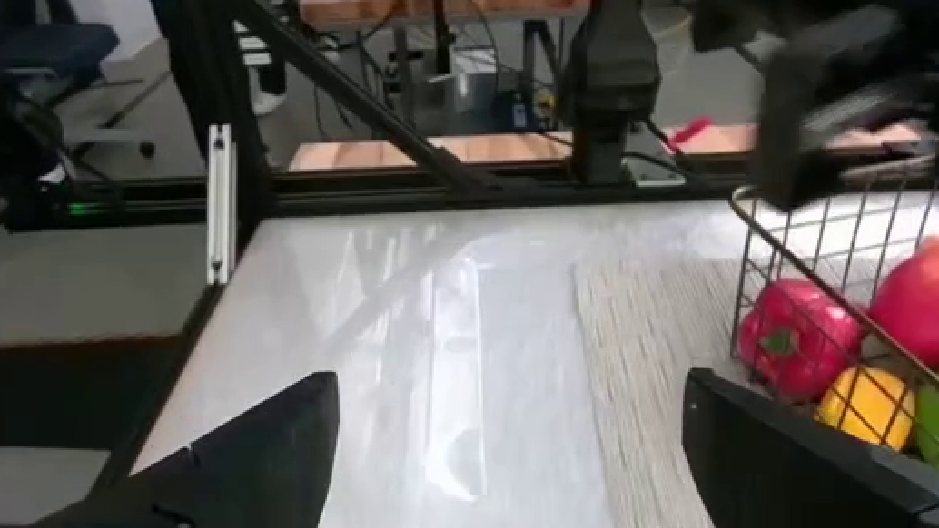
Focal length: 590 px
<question>Tell me the width of the red pepper @ (800, 336) in the real world. [centimeters]</question>
<answer>6.8 cm.</answer>
<question>What's the distance to the red pepper @ (800, 336) from the camera position in centimeters?</question>
<answer>37.4 cm.</answer>
